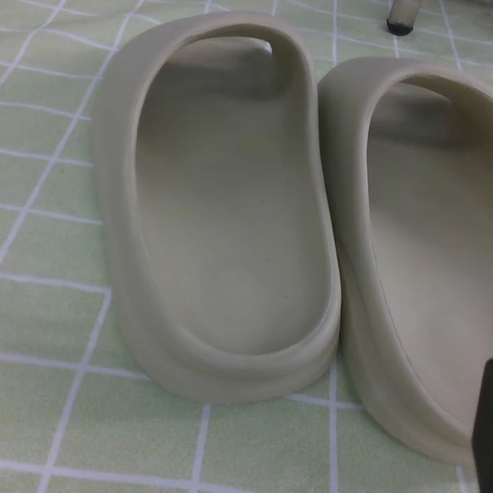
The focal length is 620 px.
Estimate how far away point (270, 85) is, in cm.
32.1
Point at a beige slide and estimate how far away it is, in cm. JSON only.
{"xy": [205, 135], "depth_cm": 31.8}
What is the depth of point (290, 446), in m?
0.225
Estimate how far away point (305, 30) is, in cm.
46.4
